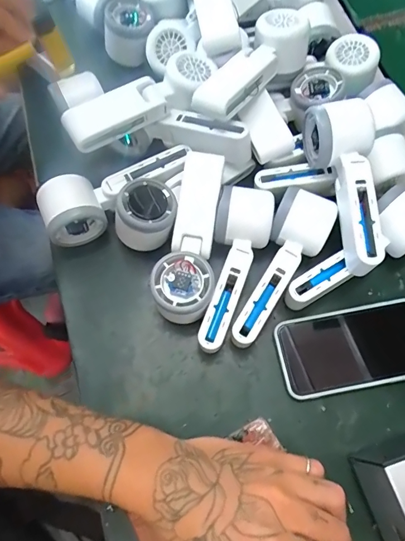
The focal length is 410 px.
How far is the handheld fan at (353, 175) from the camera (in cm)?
37.8
